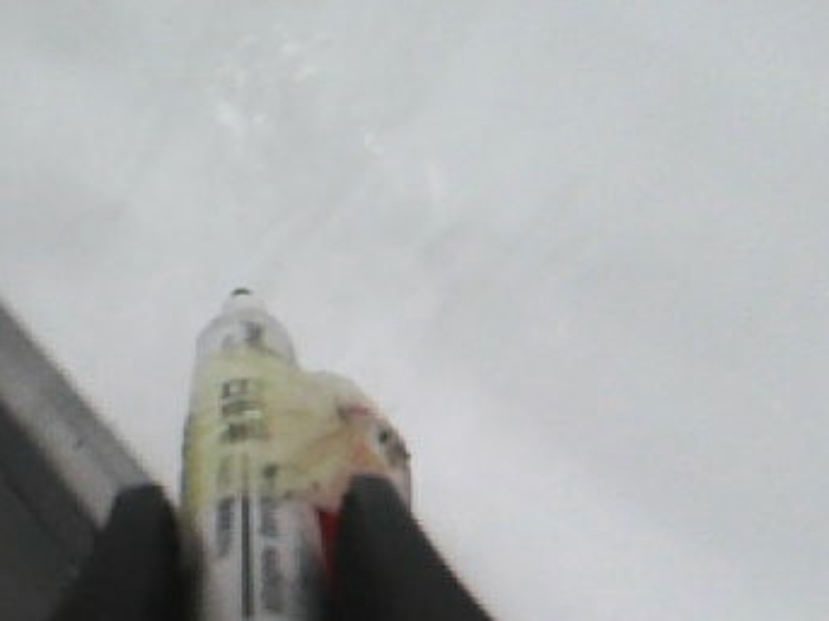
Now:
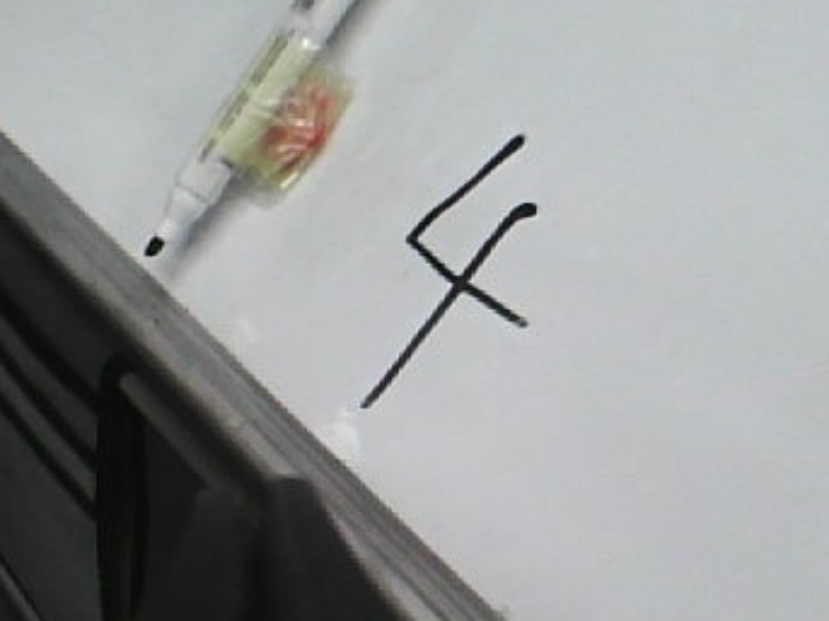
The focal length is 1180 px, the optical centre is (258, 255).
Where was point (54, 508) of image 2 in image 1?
hidden
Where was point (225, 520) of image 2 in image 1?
on the gripper
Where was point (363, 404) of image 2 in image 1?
hidden
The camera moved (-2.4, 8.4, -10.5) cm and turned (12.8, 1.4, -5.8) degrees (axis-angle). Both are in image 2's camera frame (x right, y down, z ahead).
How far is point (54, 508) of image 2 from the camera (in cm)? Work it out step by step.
In image 1: hidden, so can't triangulate
Depth by eye ~ 67.3 cm
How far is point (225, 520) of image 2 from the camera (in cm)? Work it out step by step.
In image 1: it moves with the camera, so can't triangulate
Depth by eye ~ 10.3 cm
